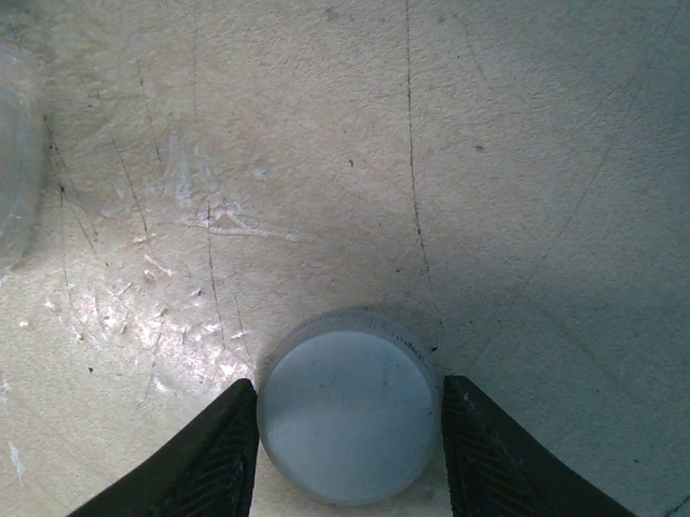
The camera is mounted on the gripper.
Input: What distance separates the white cap at pixel (347, 420) from the camera?
Output: It's roughly 8.6 cm from the lens.
Input: Determine whether the point at (312, 89) is located at a distance greater than 5.6 cm from the camera.
Output: Yes.
Input: Find the distance between the point at (138, 233) and the camera.
Output: About 10.0 cm from the camera.
Input: How far is the point at (619, 206) from me, looking through this camera?
Output: I'd estimate 9.2 cm.
